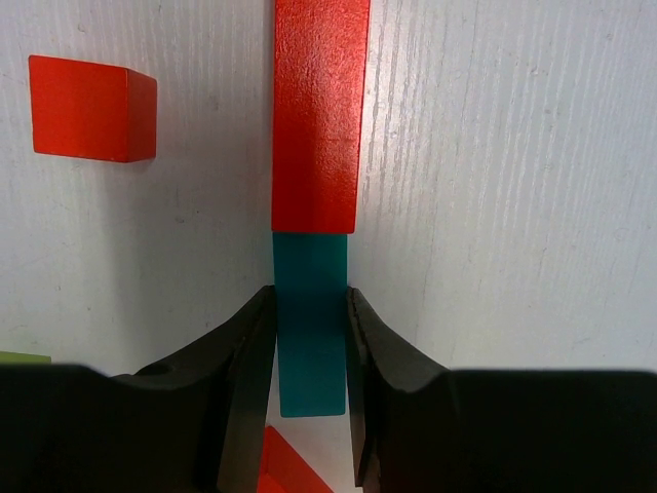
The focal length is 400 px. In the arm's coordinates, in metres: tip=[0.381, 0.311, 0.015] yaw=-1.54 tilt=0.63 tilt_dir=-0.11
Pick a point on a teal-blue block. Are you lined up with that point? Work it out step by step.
Teal-blue block: pixel (309, 261)
Going straight down, the gripper lands at: (311, 297)
Offset right in the image ≈ -0.002 m
Offset up in the image ≈ 0.016 m
Image right, in the arm's axes = (cos(yaw), sin(yaw)) = (cos(-1.54), sin(-1.54)) = (0.031, -1.000)
Image up, in the arm's axes = (-sin(yaw), cos(yaw)) = (1.000, 0.031)
Move = offset right × image right + offset up × image up = -0.002 × (0.031, -1.000) + 0.016 × (1.000, 0.031) = (0.016, 0.002) m
Goal = tip + move = (0.381, 0.311) + (0.016, 0.002) = (0.397, 0.313) m
Distance to move = √(0.016² + 0.002²) = 0.016 m
Lined up (within 0.02 m)? 0.016 < 0.02, so yes
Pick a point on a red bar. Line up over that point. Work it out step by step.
Red bar: pixel (320, 33)
Going straight down, the gripper lands at: (311, 297)
Offset right in the image ≈ 0.002 m
Offset up in the image ≈ 0.083 m
Image right, in the arm's axes = (cos(yaw), sin(yaw)) = (cos(-1.54), sin(-1.54)) = (0.031, -1.000)
Image up, in the arm's axes = (-sin(yaw), cos(yaw)) = (1.000, 0.031)
Move = offset right × image right + offset up × image up = 0.002 × (0.031, -1.000) + 0.083 × (1.000, 0.031) = (0.083, 0.001) m
Goal = tip + move = (0.381, 0.311) + (0.083, 0.001) = (0.464, 0.312) m
Distance to move = √(0.083² + 0.001²) = 0.083 m
Lined up before the move (within 0.02 m)? 0.083 ≥ 0.02, so no
